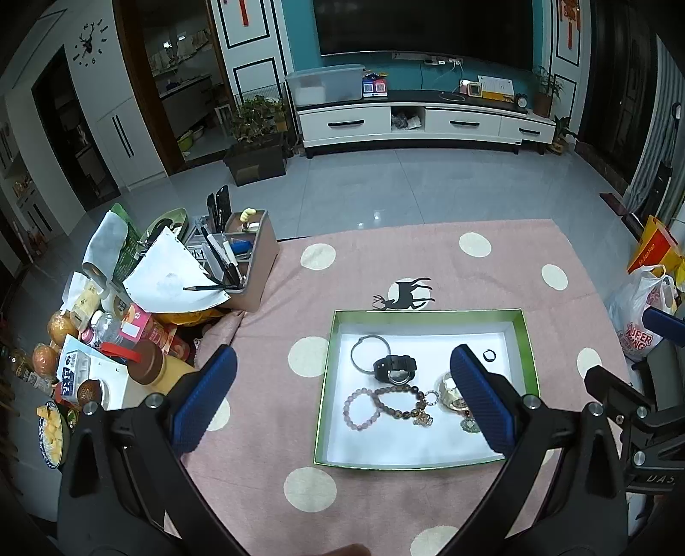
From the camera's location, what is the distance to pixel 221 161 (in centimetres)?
200.6

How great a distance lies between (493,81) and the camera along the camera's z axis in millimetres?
1409

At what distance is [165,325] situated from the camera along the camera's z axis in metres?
0.370

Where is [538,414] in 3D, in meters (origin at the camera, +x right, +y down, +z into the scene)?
(0.060, 0.044, 0.055)

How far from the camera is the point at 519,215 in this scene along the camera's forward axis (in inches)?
46.83

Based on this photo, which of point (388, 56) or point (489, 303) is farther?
point (388, 56)

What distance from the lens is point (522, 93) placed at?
1422 millimetres

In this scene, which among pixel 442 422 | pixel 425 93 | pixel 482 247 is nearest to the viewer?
pixel 442 422

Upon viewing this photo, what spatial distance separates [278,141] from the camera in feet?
4.985

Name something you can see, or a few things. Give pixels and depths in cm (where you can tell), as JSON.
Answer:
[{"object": "pink bead bracelet", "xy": [362, 409]}, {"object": "brown organiser box", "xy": [253, 257], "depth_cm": 43.4}, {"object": "small black ring", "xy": [489, 355]}, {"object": "green-rimmed white tray", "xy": [525, 338], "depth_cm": 29.1}, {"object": "thin metal bangle", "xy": [370, 353]}, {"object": "black watch", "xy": [395, 368], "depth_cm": 30.5}]

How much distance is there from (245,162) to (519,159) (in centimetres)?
203.8

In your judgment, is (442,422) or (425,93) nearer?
(442,422)

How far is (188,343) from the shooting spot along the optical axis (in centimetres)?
42.3

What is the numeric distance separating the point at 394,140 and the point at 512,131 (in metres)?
0.957

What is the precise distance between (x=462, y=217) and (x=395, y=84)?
1193 millimetres

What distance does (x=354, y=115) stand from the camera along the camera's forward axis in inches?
58.62

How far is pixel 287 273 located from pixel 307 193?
1.061 metres

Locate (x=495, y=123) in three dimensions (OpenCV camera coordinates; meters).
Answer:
(1.116, -1.073, 1.455)
